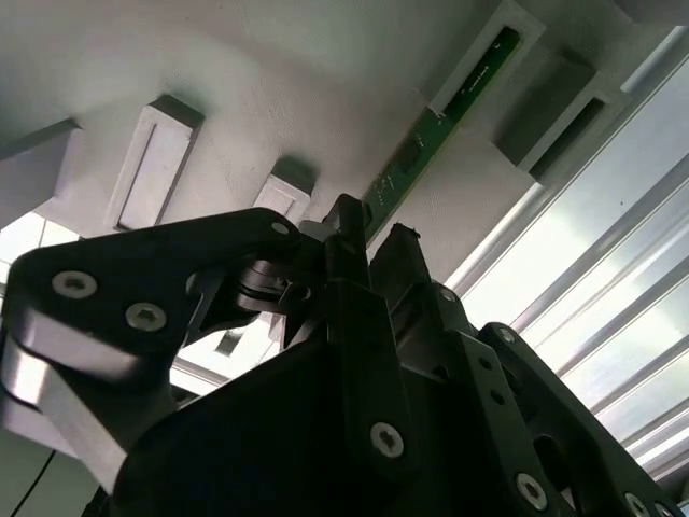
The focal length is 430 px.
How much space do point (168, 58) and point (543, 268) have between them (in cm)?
17.5

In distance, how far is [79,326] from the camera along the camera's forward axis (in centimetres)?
6.4

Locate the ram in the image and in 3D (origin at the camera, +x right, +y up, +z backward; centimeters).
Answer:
(436, 129), at (3.1, 4.1, -14.0)

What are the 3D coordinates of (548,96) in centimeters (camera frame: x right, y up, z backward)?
(6.8, 5.3, -14.0)

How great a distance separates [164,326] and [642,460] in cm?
31.6

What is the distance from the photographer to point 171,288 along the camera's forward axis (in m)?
0.079

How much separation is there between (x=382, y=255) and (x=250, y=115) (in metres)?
0.070

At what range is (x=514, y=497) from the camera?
63 millimetres

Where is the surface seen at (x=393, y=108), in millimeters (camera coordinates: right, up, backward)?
(18, 53, -152)

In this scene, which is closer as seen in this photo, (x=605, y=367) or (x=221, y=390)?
(x=221, y=390)

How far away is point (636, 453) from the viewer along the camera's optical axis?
0.263 metres

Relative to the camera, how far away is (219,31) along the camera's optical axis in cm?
14.0

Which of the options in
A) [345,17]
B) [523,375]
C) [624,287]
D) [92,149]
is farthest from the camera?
[624,287]

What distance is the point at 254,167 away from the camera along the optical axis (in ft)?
0.538

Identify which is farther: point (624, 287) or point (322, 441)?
point (624, 287)

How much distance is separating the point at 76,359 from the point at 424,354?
0.073 m

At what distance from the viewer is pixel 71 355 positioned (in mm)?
65

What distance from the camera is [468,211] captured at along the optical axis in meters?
0.173
